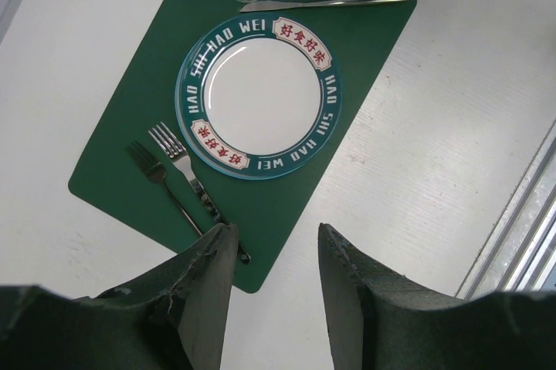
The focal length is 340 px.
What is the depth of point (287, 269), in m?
0.440
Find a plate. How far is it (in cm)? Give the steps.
Location: (259, 94)
Edge pixels: (199, 155), (317, 37)
Apparent size = sqrt((317 - 199)^2 + (155 - 37)^2) = 167 px
Actual size ≈ 20.6 cm
Distance from the camera = focal length * actual size / apparent size = 340 * 20.6 / 167 = 41.9 cm
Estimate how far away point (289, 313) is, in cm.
44.2
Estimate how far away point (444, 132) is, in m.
0.427
